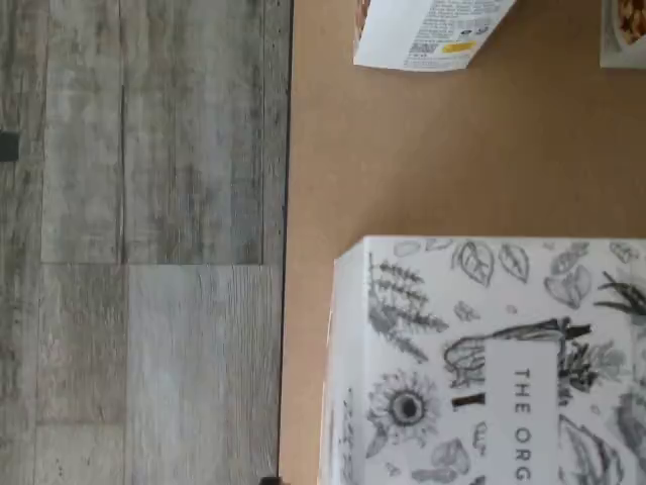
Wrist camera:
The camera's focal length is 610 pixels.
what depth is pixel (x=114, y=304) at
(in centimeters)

38

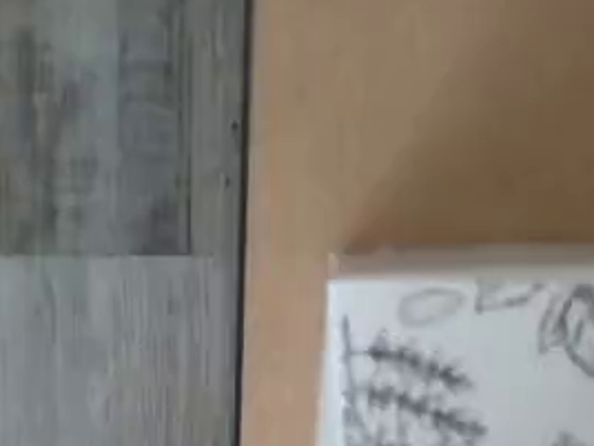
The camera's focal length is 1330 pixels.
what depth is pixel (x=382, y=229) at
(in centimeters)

30

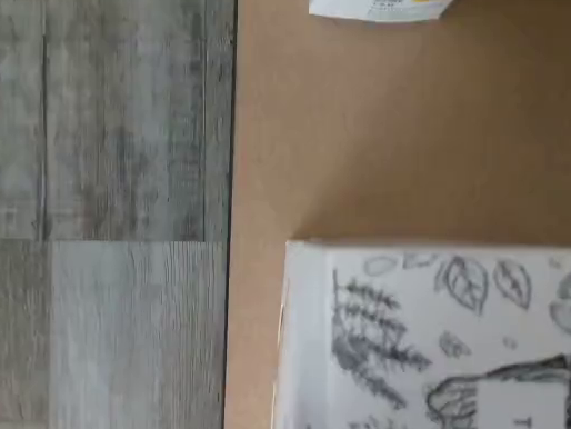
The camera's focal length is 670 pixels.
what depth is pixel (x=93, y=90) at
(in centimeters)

37

